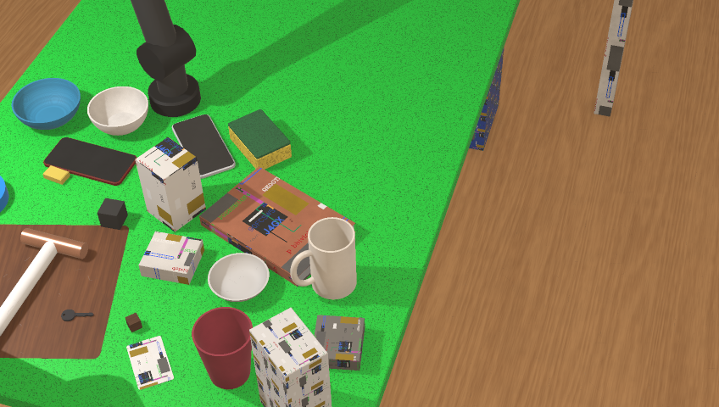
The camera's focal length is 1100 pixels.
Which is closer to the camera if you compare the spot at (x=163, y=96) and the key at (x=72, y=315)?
key at (x=72, y=315)

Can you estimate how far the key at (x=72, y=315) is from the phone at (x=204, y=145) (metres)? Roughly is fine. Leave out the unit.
0.4

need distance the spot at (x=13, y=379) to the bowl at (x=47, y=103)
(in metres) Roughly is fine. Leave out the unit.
0.6

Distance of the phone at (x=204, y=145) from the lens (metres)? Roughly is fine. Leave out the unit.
2.0

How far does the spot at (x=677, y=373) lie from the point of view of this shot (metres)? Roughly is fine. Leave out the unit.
2.8

